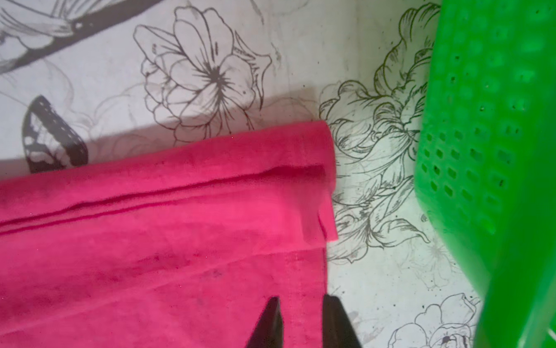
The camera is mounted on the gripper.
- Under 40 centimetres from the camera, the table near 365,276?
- Yes.
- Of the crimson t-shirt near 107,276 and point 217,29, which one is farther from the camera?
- The crimson t-shirt near 107,276.
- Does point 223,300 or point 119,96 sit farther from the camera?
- Point 223,300.
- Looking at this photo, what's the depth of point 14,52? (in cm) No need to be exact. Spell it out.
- Twelve centimetres.
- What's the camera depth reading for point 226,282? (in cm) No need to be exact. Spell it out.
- Sixteen centimetres.
